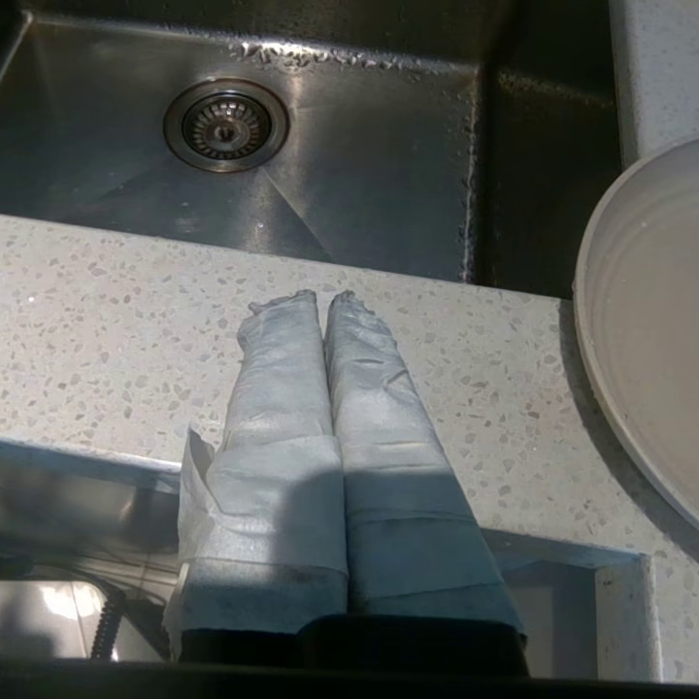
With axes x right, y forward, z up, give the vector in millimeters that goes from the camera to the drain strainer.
-29, 602, 218
